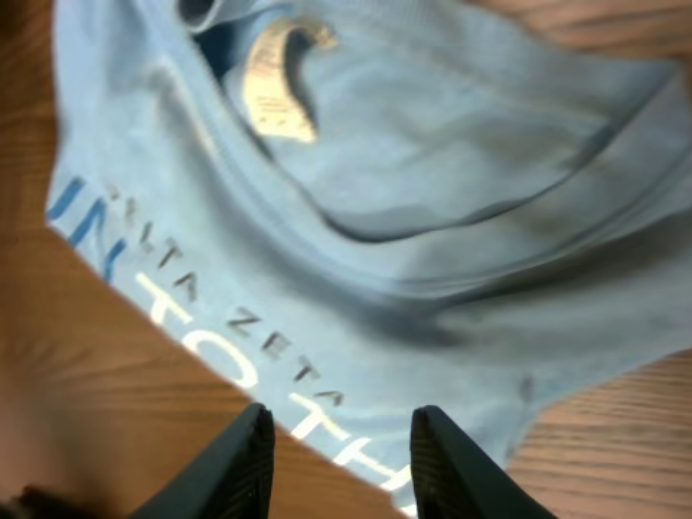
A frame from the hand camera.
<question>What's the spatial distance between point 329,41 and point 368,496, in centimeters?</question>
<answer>About 22.9 cm.</answer>
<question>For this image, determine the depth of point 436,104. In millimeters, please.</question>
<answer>About 157 mm.</answer>
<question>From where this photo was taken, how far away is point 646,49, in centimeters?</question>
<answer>About 13.0 cm.</answer>
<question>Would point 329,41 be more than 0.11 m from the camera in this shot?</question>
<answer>Yes.</answer>
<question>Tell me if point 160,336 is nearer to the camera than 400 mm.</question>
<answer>Yes.</answer>
